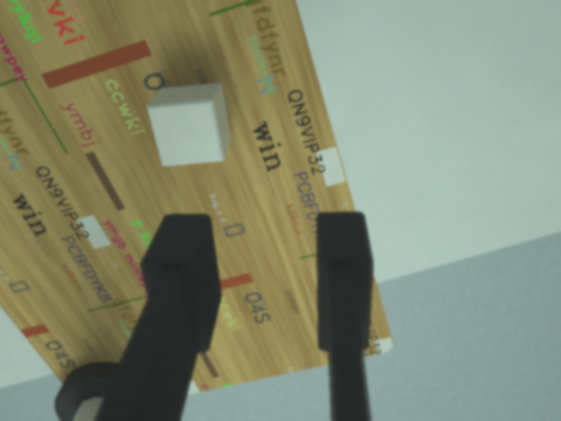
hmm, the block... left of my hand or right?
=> Left.
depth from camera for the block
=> 26.8 centimeters.
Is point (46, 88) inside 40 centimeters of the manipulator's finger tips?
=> Yes.
